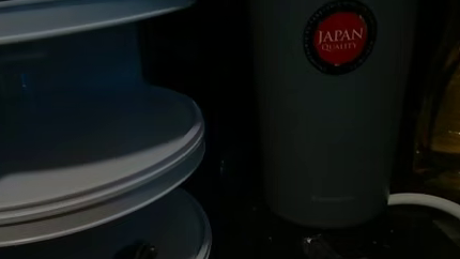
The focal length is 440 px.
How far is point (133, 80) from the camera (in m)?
0.382
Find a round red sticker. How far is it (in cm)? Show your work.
Pixel: (339, 35)
Edge pixels: (340, 0), (340, 73)
Size in pixels = 73 − 0 = 73 px
Physical size ≈ 4.5 cm
Depth = focal length × physical size ÷ size in pixels = 440 × 4.5 ÷ 73 = 27.1 cm
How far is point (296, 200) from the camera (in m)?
0.358
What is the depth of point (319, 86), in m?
0.297
